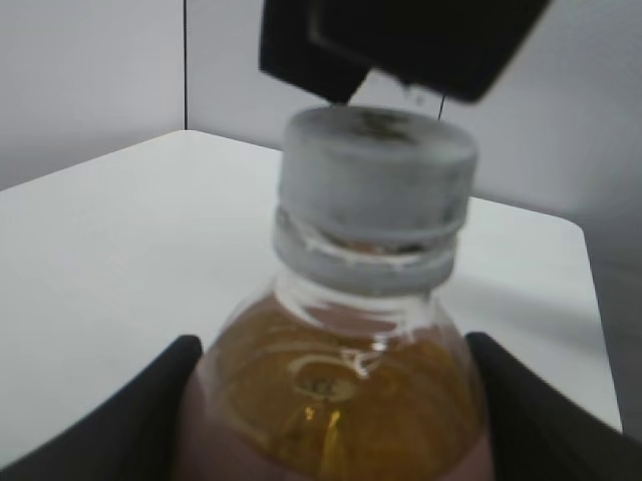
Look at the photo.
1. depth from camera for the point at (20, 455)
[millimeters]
Roughly 247 mm.
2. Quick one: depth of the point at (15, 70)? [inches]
Roughly 21.3 in.
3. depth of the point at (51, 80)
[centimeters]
Roughly 57.9 cm.
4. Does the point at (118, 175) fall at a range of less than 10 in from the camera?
Nope.
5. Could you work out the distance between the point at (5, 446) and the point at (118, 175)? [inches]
Roughly 14.2 in.
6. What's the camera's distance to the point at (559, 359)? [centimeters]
Roughly 35.9 cm.
